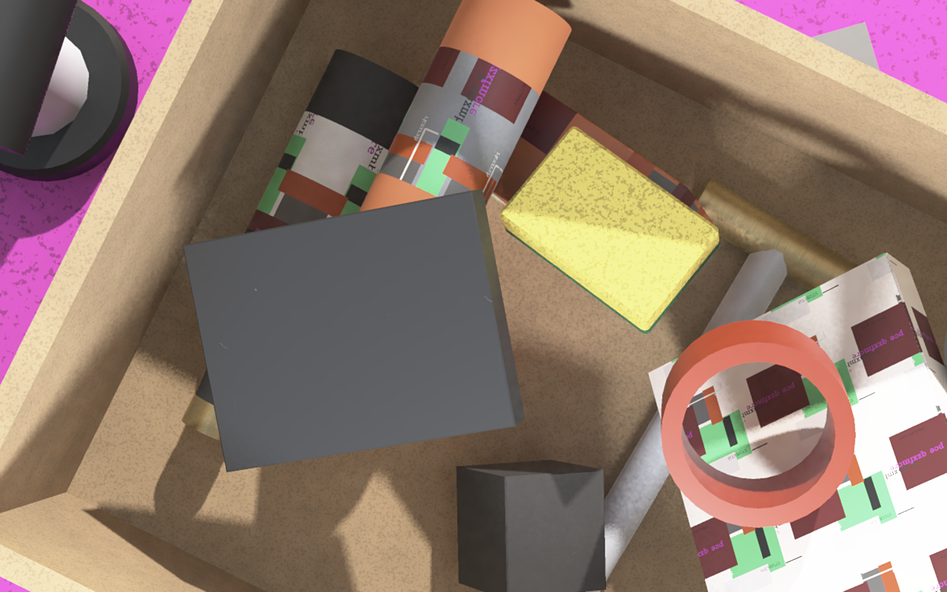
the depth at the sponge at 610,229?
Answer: 95.4 centimeters
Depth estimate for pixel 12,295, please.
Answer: 109.6 centimeters
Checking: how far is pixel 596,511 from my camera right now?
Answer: 102.4 centimeters
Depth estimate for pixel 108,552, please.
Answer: 97.6 centimeters
